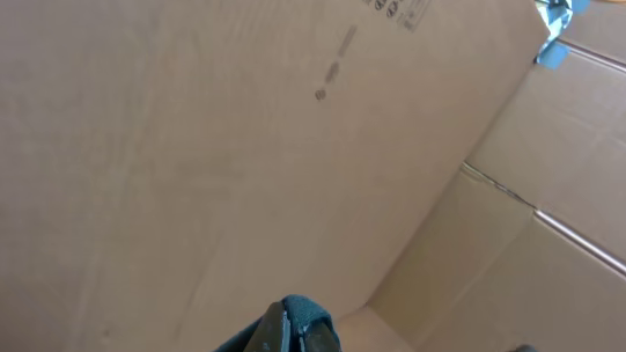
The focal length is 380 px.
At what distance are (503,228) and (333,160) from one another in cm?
64.8

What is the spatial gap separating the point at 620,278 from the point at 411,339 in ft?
1.687

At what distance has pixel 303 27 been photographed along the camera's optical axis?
1.059 feet

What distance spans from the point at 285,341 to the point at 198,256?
349mm

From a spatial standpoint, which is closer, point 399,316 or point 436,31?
point 436,31

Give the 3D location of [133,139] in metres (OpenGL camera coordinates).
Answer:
(-0.128, 0.026, -0.262)

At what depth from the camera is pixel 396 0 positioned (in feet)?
1.305

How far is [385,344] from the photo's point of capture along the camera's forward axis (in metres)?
1.001

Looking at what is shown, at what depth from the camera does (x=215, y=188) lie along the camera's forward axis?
356 mm

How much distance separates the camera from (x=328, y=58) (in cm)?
37.0

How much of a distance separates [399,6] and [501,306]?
2.746 ft

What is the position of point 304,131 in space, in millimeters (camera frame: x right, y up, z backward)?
(-9, 48, -410)

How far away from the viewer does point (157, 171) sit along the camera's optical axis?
0.966 ft

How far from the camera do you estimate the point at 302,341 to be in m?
0.072

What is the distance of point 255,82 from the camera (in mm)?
317

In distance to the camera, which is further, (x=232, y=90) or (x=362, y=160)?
(x=362, y=160)

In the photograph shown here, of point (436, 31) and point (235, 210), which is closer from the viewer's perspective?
point (235, 210)

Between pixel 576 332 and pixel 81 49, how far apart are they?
1085 mm

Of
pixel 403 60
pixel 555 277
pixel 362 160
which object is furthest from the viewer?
pixel 555 277

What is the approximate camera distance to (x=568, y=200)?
0.882m

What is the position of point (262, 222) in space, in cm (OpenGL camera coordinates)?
(-6.2, -5.7, -45.4)

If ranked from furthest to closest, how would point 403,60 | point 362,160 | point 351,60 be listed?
point 362,160, point 403,60, point 351,60

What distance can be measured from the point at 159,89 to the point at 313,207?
30.9 cm
